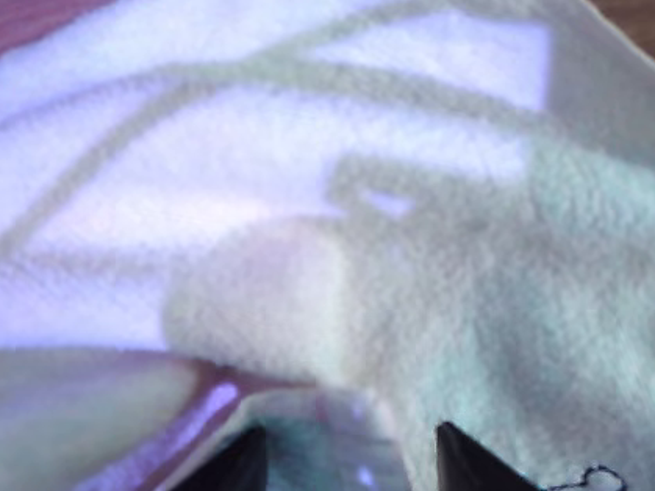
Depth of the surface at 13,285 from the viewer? 15 centimeters
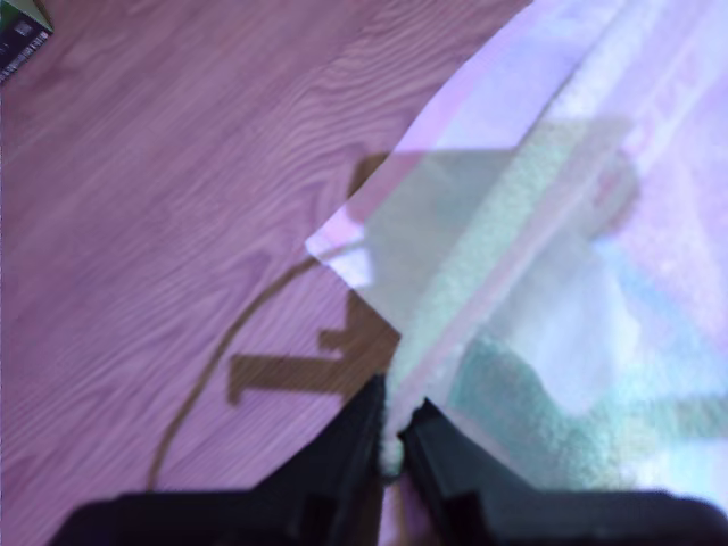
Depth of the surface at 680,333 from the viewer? 17 centimeters
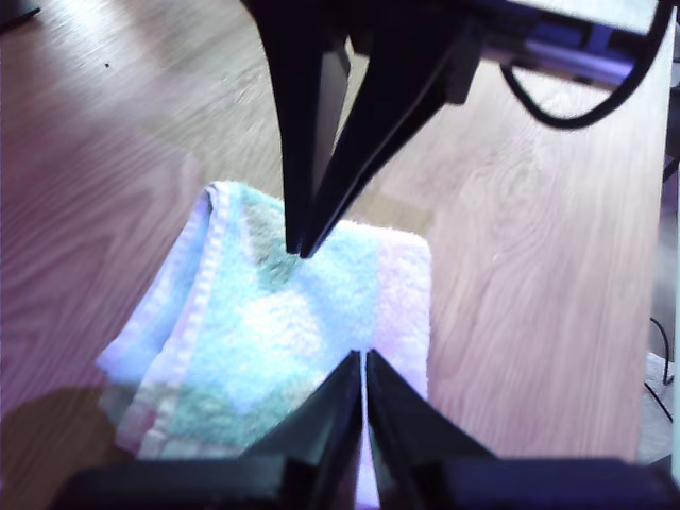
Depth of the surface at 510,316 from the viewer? 26 centimeters
